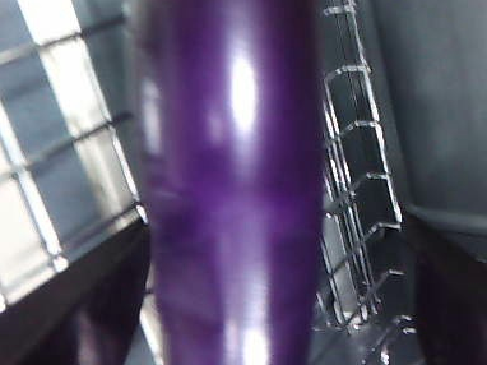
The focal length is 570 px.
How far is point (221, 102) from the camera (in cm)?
10.6
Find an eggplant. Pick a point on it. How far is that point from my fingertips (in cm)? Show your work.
Where the fingertips would meet: pixel (278, 235), depth ≈ 12.3 cm
Eggplant: pixel (226, 13), depth ≈ 10.2 cm
Forward = object depth − fingertip depth = 10.2 − 12.3 = -2.1 cm
Right of the fingertips ≈ -1.0 cm
Down from the fingertips ≈ -4.5 cm
Total distance = √(forward² + right² + down²) = √((-2.1)² + (-1.0)² + (-4.5)²) = 5.1 cm
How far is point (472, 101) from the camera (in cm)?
29.4
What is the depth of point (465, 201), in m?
0.319
